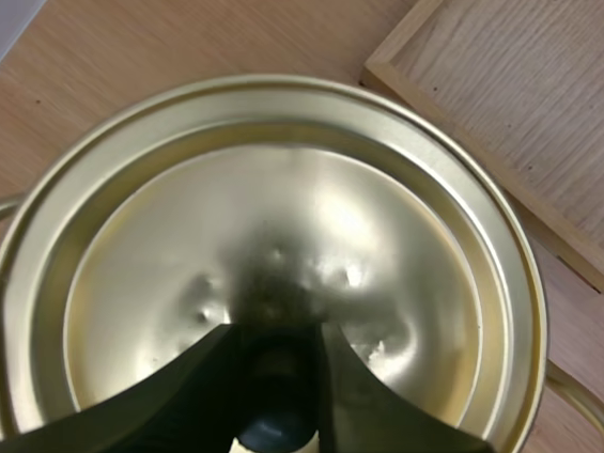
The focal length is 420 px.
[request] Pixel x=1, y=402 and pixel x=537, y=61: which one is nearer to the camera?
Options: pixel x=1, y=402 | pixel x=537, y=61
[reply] pixel x=1, y=402
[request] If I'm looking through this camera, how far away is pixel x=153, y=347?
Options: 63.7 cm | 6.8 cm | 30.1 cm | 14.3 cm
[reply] 14.3 cm
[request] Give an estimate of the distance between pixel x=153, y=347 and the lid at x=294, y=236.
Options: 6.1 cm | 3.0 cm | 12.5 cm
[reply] 6.1 cm
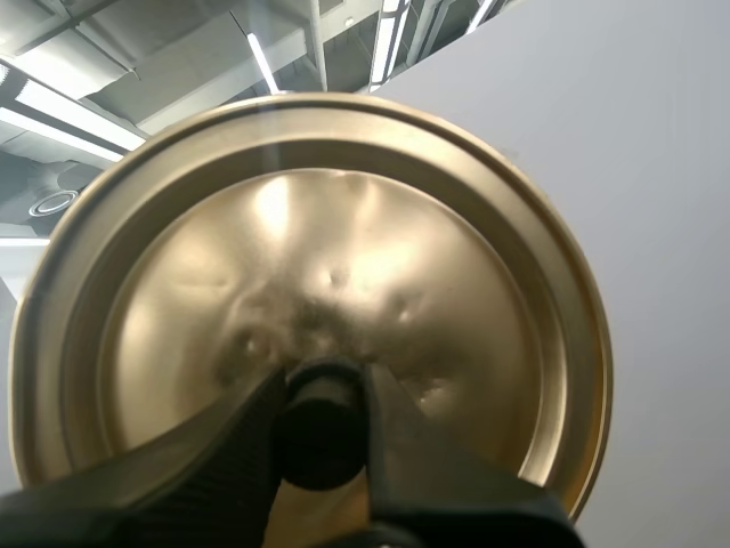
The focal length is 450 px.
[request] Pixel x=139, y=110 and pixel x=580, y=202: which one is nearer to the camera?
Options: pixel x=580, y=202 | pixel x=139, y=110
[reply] pixel x=580, y=202
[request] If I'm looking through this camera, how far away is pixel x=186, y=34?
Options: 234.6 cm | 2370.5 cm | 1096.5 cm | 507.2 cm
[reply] 234.6 cm
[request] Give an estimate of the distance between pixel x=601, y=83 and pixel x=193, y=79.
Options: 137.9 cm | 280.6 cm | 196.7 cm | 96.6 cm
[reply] 280.6 cm
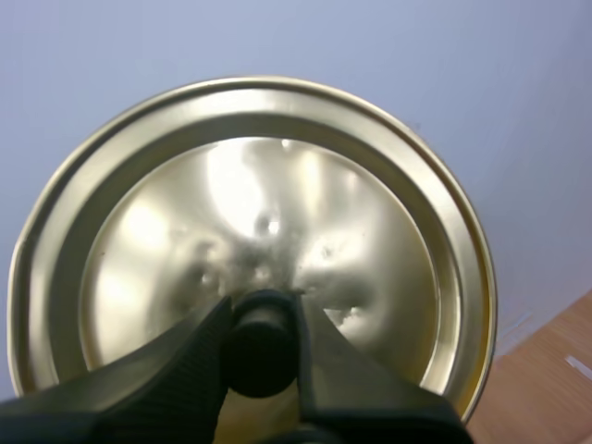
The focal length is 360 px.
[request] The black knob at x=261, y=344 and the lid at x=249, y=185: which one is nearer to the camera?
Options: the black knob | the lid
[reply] the black knob
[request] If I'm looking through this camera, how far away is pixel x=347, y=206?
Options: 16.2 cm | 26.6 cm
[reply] 16.2 cm
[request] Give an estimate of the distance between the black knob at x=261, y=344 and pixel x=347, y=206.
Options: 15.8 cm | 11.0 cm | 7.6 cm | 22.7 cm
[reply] 7.6 cm
